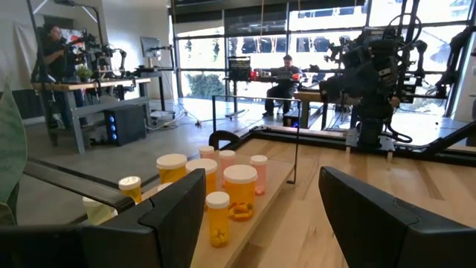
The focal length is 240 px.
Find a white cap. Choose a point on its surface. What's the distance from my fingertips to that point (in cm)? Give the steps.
Where the fingertips would meet: pixel (262, 178), depth ~ 11.0 cm
White cap: pixel (240, 174), depth ~ 32.5 cm
Ahead = object depth - fingertip depth = 32.5 - 11.0 = 21.5 cm
Right of the fingertips ~ -1.0 cm
Down from the fingertips ~ 3.2 cm
Distance = sqrt(ahead**2 + right**2 + down**2) = sqrt(21.5**2 + (-1.0)**2 + 3.2**2) = 21.8 cm
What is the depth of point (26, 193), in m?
2.13
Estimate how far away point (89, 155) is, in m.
2.91
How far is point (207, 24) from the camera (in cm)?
415.1
